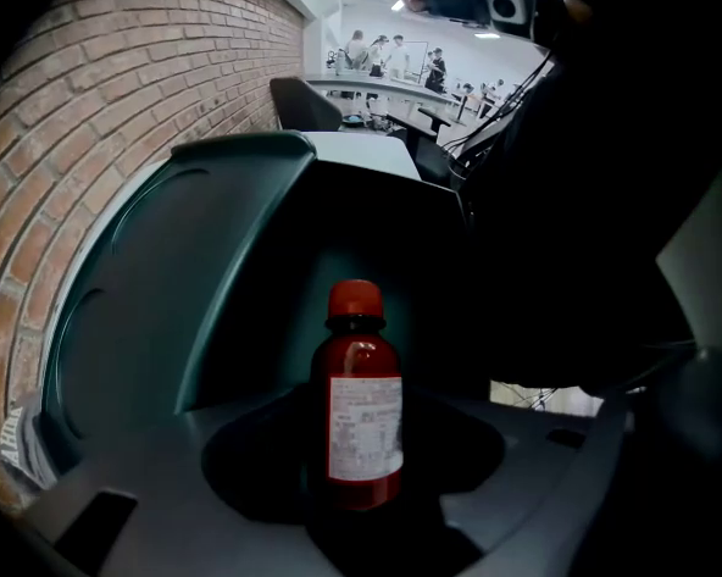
How much distance lies between the surface at <235, 178> and the small bottle at <360, 398>, point to point?
1: 7.4 centimeters
2: 13.5 centimeters

2

How much distance lies between the surface at <229, 144> and the surface at <350, 318>, point to point?
1: 14.4 centimeters
2: 5.6 centimeters
3: 9.0 centimeters

1

How much distance lies between the surface at <365, 347> and the surface at <443, 179>, point to point?
1: 31.9 centimeters
2: 18.4 centimeters
3: 55.2 centimeters
4: 95.7 centimeters

4

How much distance lies between the surface at <242, 143> and the surface at <223, 203>, point to point?
1: 5.5 centimeters
2: 8.6 centimeters
3: 20.6 centimeters
4: 13.3 centimeters

1

